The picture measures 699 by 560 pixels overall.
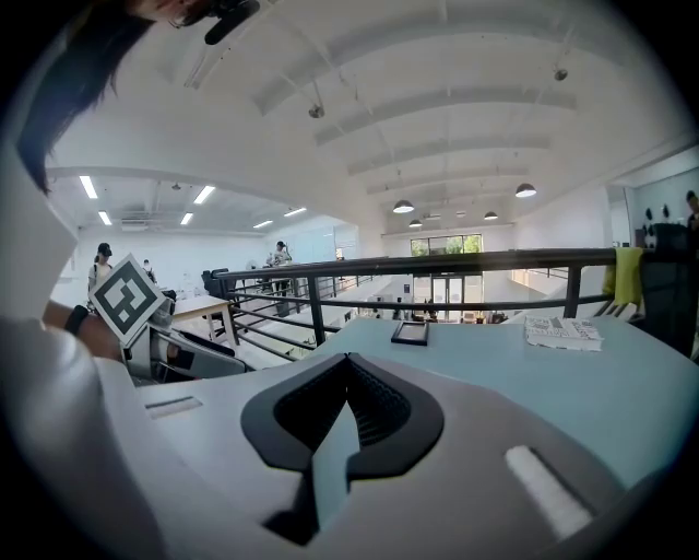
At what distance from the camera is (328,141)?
2891 mm

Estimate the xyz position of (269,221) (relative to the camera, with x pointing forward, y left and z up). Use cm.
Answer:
(556.5, 296.8, 190.1)

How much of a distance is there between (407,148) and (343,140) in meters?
1.578

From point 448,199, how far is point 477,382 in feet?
20.639

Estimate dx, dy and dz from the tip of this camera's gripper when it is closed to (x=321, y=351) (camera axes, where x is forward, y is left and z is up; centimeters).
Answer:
(36.6, 8.0, -18.7)

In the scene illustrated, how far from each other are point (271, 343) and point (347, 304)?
160.9 cm

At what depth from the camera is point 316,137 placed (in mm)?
2903

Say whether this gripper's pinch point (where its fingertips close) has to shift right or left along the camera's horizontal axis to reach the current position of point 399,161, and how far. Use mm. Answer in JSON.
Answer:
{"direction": "right", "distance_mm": 1255}

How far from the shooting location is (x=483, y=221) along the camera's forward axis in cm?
486.1

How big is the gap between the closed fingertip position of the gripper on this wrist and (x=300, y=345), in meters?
1.199

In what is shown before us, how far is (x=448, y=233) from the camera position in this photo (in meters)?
5.498

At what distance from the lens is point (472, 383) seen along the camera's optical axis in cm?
26.1

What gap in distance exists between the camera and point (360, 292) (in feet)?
15.702

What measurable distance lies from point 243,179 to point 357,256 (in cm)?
401.6

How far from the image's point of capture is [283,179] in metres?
2.578

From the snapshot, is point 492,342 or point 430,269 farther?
point 430,269

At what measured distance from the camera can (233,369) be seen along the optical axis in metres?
0.145

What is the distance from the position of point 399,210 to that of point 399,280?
406.1cm

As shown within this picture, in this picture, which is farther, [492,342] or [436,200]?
[436,200]

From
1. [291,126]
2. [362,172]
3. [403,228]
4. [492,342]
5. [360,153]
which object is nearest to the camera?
[492,342]

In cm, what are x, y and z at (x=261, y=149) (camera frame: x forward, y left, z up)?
(206.8, 140.4, 196.9)

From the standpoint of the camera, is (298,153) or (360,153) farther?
(360,153)

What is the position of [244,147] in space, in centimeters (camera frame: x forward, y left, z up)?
(180.5, 154.4, 184.0)

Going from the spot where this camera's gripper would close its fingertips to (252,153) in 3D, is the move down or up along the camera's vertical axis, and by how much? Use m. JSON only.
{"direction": "up", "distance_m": 1.863}

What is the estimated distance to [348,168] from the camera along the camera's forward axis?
421.1 cm

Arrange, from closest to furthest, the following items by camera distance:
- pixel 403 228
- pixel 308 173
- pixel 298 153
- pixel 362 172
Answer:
pixel 298 153 < pixel 308 173 < pixel 362 172 < pixel 403 228

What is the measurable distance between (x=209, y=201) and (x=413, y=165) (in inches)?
249.31
